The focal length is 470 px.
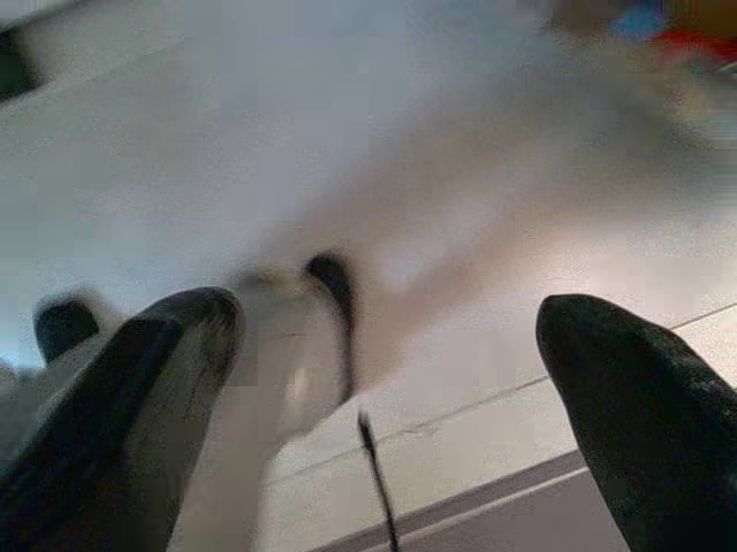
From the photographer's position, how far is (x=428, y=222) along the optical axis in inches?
24.40

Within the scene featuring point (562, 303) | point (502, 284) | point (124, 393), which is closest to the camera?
point (124, 393)

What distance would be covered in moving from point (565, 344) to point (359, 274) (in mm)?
538

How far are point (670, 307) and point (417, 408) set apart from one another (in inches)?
14.11

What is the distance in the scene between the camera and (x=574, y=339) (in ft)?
0.29

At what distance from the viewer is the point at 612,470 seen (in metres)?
0.08

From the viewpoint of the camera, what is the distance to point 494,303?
618mm

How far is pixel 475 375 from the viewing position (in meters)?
0.63

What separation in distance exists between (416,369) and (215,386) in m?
0.55

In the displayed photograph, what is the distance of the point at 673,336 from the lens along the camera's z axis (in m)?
0.07

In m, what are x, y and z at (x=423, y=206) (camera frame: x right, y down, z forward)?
(0.072, -0.085, 0.620)

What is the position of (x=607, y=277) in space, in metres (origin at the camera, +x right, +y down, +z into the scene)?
(0.315, 0.010, 0.614)

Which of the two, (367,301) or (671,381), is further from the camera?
(367,301)

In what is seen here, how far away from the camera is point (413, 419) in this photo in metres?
0.63

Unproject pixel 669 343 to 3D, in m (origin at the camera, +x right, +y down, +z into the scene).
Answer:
(0.047, 0.011, 0.072)

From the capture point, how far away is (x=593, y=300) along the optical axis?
3.62 inches

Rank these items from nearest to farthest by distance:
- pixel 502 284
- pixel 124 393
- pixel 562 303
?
pixel 124 393 < pixel 562 303 < pixel 502 284

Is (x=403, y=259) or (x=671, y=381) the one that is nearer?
(x=671, y=381)

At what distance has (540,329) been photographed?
0.10 metres

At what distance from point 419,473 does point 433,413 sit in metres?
0.09

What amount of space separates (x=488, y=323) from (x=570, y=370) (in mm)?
546

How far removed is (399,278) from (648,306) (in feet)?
1.08

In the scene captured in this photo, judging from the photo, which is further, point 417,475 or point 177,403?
point 417,475
